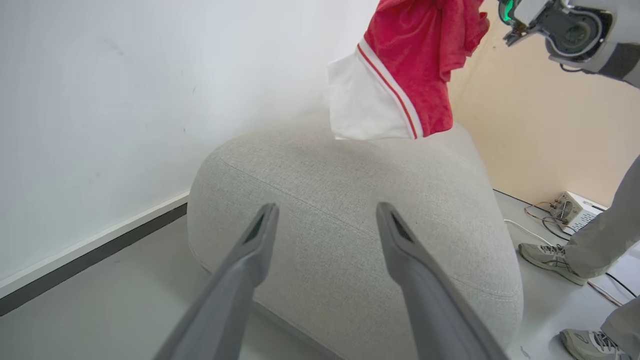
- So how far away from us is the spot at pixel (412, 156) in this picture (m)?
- The spot at pixel (412, 156) sits about 0.496 meters away.
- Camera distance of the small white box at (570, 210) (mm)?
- 1321 millimeters, roughly.
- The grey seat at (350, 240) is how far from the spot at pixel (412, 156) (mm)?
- About 260 millimeters apart.
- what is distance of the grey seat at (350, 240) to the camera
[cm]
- The depth is 32.9 centimeters.
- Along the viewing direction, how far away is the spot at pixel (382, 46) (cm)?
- 31.4 centimeters.
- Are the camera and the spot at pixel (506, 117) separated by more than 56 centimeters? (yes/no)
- Yes
